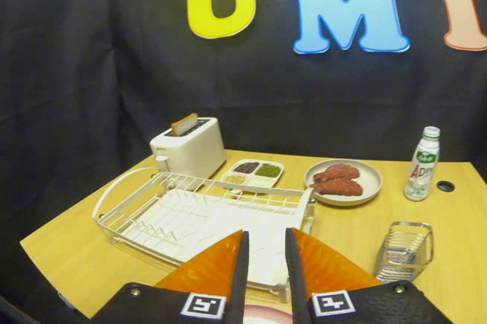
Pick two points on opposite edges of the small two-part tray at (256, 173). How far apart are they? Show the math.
Real size ~ 17.3 cm
Edge pixels: (223, 174), (282, 172)
Apparent size = sqrt((282 - 223)**2 + (174 - 172)**2) = 59 px
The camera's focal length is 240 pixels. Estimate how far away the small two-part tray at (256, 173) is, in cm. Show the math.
Distance from the camera = focal length * real size / apparent size = 240 * 17.3 / 59 = 70.4 cm
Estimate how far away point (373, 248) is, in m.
0.380
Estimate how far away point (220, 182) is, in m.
0.552
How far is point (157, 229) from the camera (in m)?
0.463
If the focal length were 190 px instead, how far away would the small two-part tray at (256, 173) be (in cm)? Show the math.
Distance from the camera = focal length * real size / apparent size = 190 * 17.3 / 59 = 55.7 cm
